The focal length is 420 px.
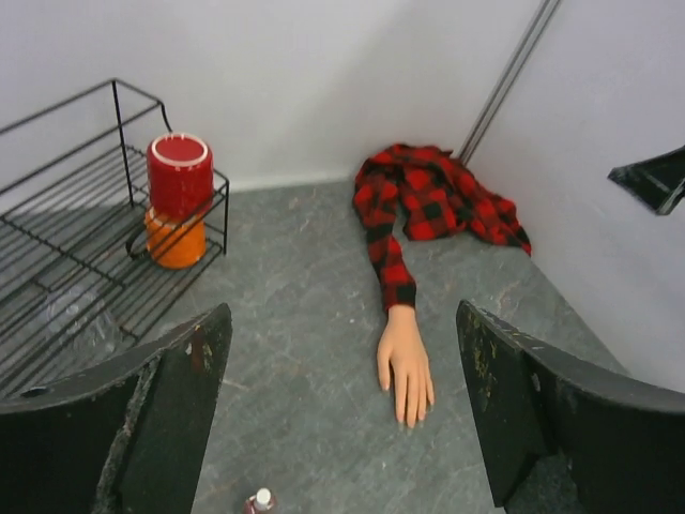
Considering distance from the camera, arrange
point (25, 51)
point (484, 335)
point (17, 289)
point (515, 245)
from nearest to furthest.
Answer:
1. point (484, 335)
2. point (25, 51)
3. point (17, 289)
4. point (515, 245)

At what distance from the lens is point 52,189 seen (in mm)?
697

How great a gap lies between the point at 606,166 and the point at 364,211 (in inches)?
19.61

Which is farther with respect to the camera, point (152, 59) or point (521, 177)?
point (521, 177)

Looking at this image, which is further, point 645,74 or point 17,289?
point 645,74

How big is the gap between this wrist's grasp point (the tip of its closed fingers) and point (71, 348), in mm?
508

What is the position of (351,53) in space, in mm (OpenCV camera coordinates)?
(5, -377, 765)

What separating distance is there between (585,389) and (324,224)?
0.797m

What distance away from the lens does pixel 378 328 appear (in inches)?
28.62

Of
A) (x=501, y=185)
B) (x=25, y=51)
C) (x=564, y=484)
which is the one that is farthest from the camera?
(x=501, y=185)

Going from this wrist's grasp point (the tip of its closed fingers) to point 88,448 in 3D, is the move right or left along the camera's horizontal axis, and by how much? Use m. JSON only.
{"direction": "left", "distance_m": 0.041}

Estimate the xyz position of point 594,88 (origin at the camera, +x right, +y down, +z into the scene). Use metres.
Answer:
(0.493, -0.341, 0.833)

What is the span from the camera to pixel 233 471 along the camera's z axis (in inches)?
20.70

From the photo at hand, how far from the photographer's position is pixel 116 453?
7.7 centimetres

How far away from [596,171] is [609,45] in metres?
0.238

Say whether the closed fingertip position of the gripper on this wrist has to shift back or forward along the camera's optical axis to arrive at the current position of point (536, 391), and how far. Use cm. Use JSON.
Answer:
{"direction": "back", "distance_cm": 6.3}

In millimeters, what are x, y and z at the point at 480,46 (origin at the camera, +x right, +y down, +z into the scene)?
(281, -453, 889)

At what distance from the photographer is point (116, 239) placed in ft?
2.270

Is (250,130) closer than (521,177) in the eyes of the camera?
Yes

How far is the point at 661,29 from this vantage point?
721mm

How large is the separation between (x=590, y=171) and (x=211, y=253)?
778 mm

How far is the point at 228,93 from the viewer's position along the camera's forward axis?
0.720 m

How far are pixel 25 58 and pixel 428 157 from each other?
2.430 feet

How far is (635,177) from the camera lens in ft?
1.417

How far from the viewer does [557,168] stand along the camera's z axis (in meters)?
0.935

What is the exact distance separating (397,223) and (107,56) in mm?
595

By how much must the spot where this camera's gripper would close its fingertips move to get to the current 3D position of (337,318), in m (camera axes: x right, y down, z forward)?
(-0.017, 0.084, 0.569)
